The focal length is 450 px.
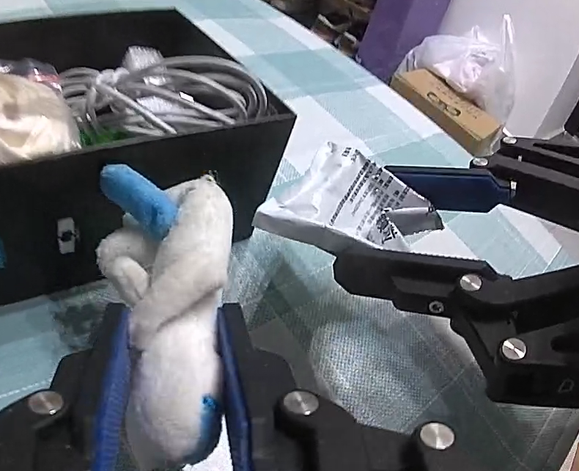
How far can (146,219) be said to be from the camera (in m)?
0.13

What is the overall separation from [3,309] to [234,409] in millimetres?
124

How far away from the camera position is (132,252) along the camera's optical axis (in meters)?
0.13

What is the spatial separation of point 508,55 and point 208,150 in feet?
4.31

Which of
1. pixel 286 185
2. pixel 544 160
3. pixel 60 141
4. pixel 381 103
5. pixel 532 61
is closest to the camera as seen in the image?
pixel 60 141

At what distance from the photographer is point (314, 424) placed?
78mm

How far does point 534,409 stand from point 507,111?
1.27 meters

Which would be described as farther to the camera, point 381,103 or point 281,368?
point 381,103

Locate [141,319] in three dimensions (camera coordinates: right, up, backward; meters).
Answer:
(-0.037, -0.022, -0.110)

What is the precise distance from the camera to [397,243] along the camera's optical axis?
0.558 feet

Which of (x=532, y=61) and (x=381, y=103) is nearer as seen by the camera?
(x=381, y=103)

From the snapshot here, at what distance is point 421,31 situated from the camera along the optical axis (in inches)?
53.38

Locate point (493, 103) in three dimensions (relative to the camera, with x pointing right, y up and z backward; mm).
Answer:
(642, 373, -1234)

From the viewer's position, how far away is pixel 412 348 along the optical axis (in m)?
0.22

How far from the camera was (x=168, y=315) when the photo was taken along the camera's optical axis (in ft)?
0.36

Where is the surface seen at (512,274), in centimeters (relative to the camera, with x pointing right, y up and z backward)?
(15.9, -2.9, -28.8)

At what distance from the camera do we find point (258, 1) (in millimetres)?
499

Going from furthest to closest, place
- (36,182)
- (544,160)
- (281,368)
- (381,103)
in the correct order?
(381,103) → (544,160) → (36,182) → (281,368)

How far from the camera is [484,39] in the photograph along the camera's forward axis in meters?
1.30

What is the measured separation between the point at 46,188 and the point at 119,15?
0.439 feet

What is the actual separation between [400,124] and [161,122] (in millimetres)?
254

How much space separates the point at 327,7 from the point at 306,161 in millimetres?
1555

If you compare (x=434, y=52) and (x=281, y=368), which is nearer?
(x=281, y=368)
